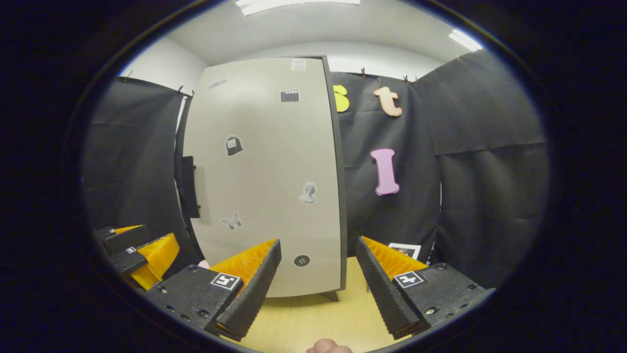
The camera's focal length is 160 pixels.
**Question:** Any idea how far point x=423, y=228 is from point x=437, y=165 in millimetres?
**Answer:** The distance is about 462 millimeters.

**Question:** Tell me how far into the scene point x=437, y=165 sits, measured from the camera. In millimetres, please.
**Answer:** It's roughly 771 millimeters from the lens.

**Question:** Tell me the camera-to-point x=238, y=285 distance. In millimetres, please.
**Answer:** It's 63 millimeters away.

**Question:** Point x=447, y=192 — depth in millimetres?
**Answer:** Estimated at 705 millimeters.

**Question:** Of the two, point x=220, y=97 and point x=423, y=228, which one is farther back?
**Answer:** Point x=423, y=228 is further away.

